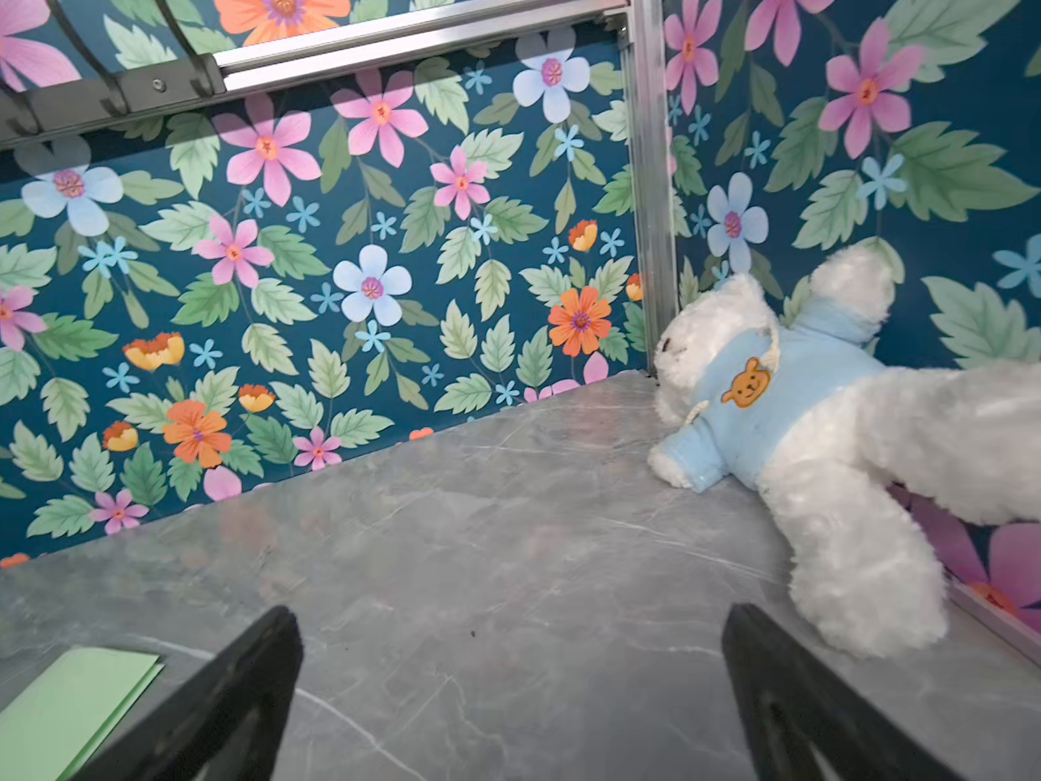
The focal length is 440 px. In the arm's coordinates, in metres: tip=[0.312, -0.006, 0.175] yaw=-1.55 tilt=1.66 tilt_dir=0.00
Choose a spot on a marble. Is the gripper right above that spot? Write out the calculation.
Marble: pixel (508, 587)
Going straight down, the gripper lands: below the picture
Offset right in the picture ≈ -0.034 m
Offset up in the picture ≈ 0.177 m
Picture right, in the arm's axes = (cos(yaw), sin(yaw)) = (cos(-1.55), sin(-1.55)) = (0.021, -1.000)
Picture up, in the arm's axes = (-sin(yaw), cos(yaw)) = (1.000, 0.021)
Move = offset right × picture right + offset up × picture up = -0.034 × (0.021, -1.000) + 0.177 × (1.000, 0.021) = (0.176, 0.038) m
New position = tip + move = (0.312, -0.006) + (0.176, 0.038) = (0.488, 0.032) m
Length of the move = √(0.176² + 0.038²) = 0.180 m
Lined up (within 0.02 m)? 0.180 ≥ 0.02, so no
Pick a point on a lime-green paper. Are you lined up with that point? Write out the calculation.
Lime-green paper: pixel (48, 730)
Going straight down, the gripper lands: below the picture
Offset right in the picture ≈ -0.360 m
Offset up in the picture ≈ 0.128 m
Picture right, in the arm's axes = (cos(yaw), sin(yaw)) = (cos(-1.55), sin(-1.55)) = (0.021, -1.000)
Picture up, in the arm's axes = (-sin(yaw), cos(yaw)) = (1.000, 0.021)
Move = offset right × picture right + offset up × picture up = -0.360 × (0.021, -1.000) + 0.128 × (1.000, 0.021) = (0.120, 0.363) m
New position = tip + move = (0.312, -0.006) + (0.120, 0.363) = (0.432, 0.357) m
Length of the move = √(0.120² + 0.363²) = 0.382 m
Lined up (within 0.02 m)? 0.382 ≥ 0.02, so no
